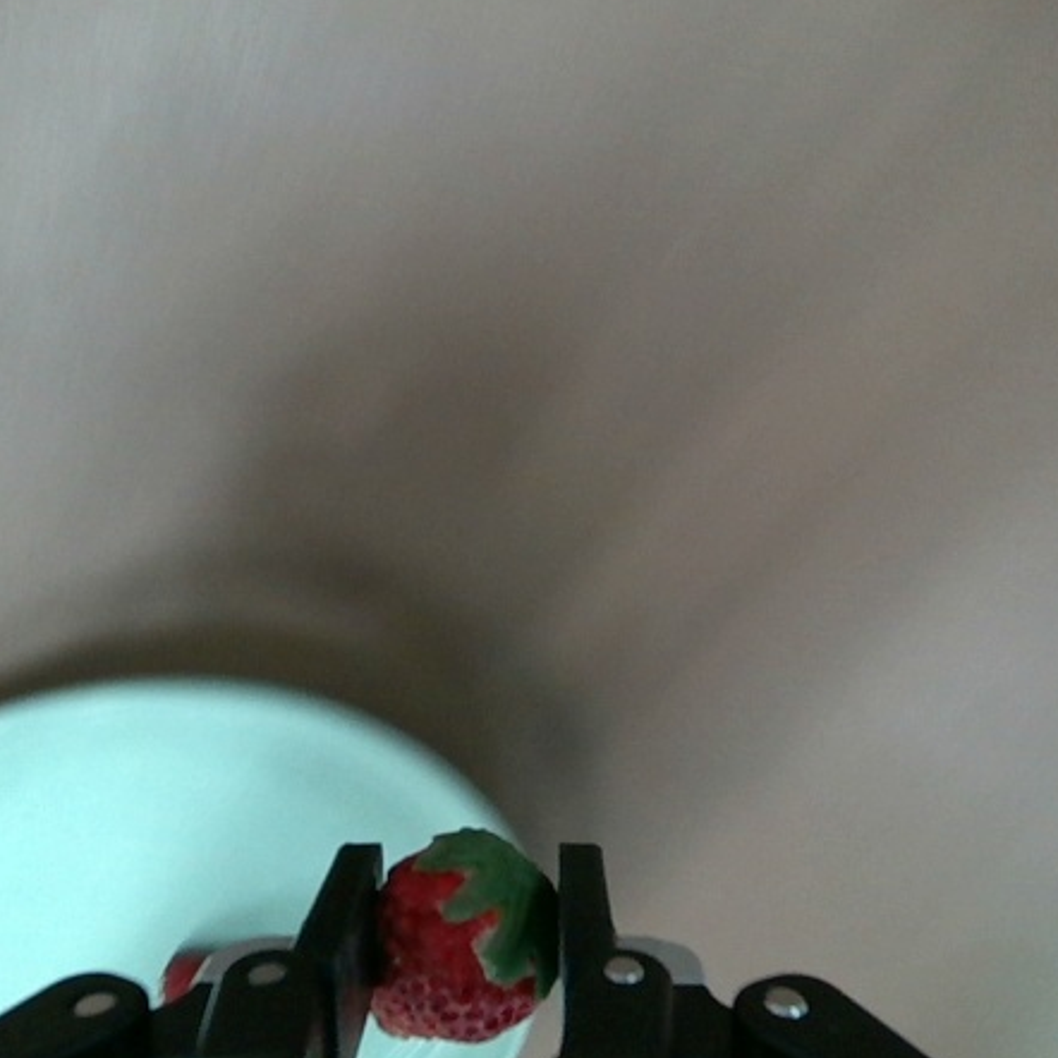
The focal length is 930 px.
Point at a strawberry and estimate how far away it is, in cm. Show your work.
Location: (463, 939)
Edges: (460, 1042), (476, 830)
Size in the image = sqrt((476 - 460)^2 + (1042 - 830)^2) = 213 px
Actual size: about 3.2 cm
Distance from the camera = focal length * actual size / size in the image = 930 * 3.2 / 213 = 14.0 cm
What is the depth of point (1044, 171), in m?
0.241
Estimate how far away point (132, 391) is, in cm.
20.8
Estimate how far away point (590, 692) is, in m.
0.264
